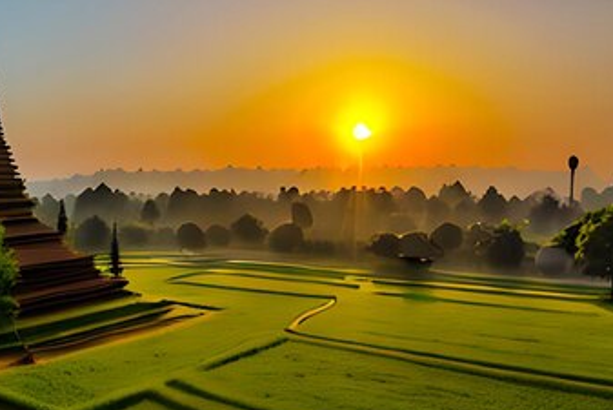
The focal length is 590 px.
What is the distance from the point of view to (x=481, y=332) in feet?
107

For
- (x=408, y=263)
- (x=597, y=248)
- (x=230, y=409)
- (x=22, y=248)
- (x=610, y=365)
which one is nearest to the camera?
(x=230, y=409)

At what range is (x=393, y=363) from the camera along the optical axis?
25824 mm

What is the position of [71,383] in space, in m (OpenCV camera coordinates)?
(-8.91, 6.80, 20.99)

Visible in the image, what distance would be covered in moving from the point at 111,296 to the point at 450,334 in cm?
1954

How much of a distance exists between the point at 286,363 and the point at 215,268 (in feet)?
111

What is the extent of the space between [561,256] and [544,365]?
42.1m

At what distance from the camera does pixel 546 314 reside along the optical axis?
39.0 meters

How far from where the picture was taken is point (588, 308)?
41360mm

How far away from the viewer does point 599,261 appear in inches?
1777

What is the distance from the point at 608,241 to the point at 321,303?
20981 millimetres

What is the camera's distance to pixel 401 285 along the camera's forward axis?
51.6m

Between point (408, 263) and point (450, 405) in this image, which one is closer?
point (450, 405)

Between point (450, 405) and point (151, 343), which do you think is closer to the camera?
point (450, 405)

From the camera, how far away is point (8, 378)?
21284 millimetres

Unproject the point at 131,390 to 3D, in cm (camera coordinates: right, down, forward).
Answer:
(-624, 665, 1999)

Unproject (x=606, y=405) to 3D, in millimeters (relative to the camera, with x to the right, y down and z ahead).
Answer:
(10180, 6956, 21467)

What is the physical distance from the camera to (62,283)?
3237cm

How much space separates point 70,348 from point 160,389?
8810 millimetres

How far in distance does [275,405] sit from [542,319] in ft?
74.9

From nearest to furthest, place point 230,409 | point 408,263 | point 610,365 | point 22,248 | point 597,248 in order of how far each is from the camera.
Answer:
point 230,409
point 610,365
point 22,248
point 597,248
point 408,263

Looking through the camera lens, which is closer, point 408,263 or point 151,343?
point 151,343

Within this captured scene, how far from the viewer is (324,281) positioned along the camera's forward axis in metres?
52.0
